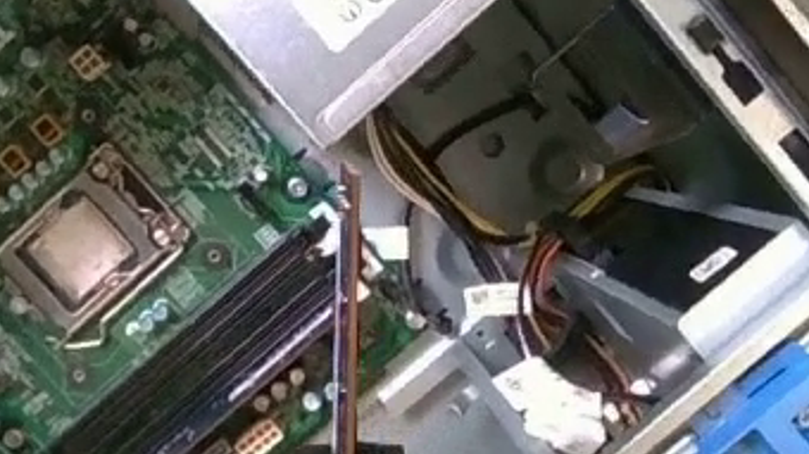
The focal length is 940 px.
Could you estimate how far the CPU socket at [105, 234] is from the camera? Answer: 376 millimetres, roughly.
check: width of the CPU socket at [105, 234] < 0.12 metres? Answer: yes
